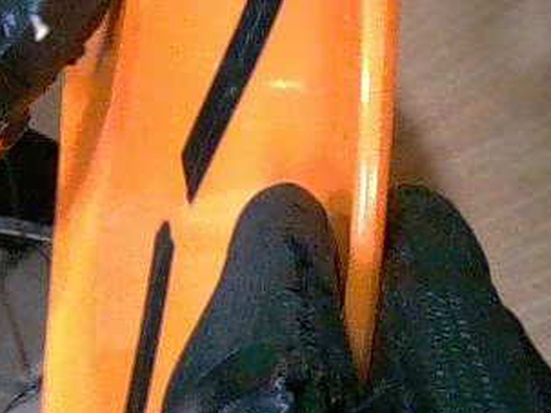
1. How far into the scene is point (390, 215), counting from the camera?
Close to 0.082 meters.
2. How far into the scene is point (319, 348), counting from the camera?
Close to 0.066 meters.
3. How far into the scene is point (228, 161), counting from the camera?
Close to 0.162 meters.
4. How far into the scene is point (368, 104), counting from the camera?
Close to 0.076 meters.
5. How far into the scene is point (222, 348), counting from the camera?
Close to 0.068 meters.
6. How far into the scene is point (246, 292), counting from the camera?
Close to 0.071 meters.
